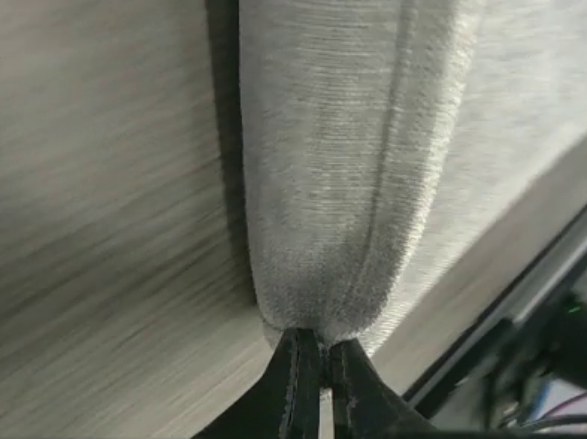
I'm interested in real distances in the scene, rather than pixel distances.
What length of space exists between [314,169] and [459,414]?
234 millimetres

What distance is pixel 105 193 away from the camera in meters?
0.123

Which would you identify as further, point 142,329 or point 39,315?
point 142,329

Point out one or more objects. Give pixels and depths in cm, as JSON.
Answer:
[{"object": "napkin", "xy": [365, 108], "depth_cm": 14.9}]

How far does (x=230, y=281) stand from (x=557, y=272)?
31.7 cm

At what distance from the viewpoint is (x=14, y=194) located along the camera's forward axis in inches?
4.30

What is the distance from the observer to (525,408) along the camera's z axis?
1.365 feet

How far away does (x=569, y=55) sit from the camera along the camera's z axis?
0.299m

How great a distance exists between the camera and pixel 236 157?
0.147 metres

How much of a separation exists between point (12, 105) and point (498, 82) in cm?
19.7

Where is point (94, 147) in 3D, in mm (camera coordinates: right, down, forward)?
(-38, -14, 118)

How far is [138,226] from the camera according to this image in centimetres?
13.1

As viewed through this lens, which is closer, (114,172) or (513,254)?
(114,172)

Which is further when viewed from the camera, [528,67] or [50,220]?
[528,67]

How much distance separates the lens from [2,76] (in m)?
0.102

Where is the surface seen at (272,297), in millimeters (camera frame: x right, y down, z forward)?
(-5, 21, 155)

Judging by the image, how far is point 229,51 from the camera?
137mm

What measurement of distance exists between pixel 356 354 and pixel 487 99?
15.9 centimetres
